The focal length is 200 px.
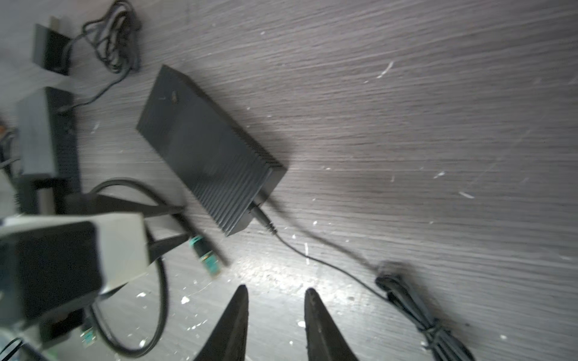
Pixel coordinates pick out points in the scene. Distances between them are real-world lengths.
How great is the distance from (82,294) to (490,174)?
0.21 m

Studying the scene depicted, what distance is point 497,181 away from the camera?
0.383ft

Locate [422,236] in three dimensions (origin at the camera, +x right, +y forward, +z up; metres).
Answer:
(0.096, 0.133, -0.033)

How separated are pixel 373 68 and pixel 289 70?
6.2cm

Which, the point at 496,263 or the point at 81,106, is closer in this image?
the point at 496,263

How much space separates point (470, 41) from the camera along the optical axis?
11.8cm

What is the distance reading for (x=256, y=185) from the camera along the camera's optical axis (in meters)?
0.15

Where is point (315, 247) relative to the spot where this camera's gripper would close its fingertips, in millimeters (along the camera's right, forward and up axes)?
(31, 67, 2)

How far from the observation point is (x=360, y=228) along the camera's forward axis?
0.484ft

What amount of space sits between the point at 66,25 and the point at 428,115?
1.493 ft

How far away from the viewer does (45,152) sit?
0.28m

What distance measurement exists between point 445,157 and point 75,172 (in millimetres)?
426

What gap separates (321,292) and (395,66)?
0.534 feet

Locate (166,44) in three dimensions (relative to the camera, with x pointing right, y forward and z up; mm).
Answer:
(-117, 213, 136)

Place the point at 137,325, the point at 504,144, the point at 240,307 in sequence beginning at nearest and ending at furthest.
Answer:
the point at 240,307
the point at 504,144
the point at 137,325

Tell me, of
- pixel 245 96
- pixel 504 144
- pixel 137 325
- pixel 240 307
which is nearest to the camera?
pixel 240 307

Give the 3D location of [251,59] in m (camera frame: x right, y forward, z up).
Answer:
(-0.022, 0.174, 0.100)

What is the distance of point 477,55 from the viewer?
0.12 metres

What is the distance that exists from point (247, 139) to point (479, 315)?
18.7 centimetres

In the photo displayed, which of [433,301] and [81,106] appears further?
[81,106]

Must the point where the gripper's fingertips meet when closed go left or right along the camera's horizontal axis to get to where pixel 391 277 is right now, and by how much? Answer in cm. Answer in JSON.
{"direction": "right", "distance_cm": 7.7}

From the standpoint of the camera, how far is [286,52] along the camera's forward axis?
16.2cm

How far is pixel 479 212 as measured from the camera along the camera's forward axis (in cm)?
12.1

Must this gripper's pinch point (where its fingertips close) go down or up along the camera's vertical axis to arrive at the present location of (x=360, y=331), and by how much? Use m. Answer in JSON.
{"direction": "down", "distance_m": 0.055}

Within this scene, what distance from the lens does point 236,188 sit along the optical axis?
15.6cm

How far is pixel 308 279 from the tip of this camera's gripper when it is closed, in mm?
80

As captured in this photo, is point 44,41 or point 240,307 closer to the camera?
point 240,307
